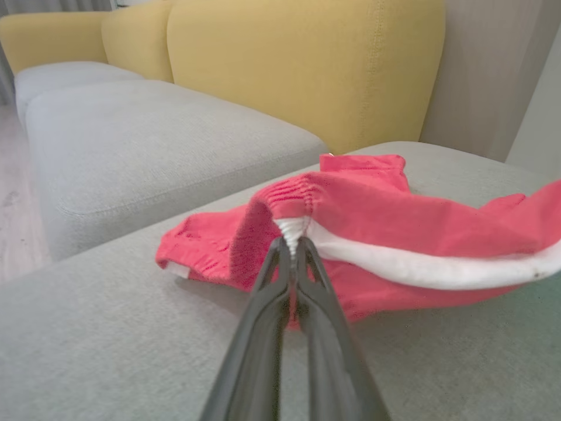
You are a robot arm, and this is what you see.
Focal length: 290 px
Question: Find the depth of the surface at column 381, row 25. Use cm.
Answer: About 56.9 cm.

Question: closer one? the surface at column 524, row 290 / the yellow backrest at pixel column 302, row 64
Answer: The closer one is the surface at column 524, row 290.

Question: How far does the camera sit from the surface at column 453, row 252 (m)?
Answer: Maybe 0.140 m.

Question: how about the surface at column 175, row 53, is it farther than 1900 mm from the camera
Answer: No

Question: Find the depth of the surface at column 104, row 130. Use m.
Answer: I'd say 0.615 m.

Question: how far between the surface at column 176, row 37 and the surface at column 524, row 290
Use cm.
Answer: Roughly 143.0 cm in a straight line.

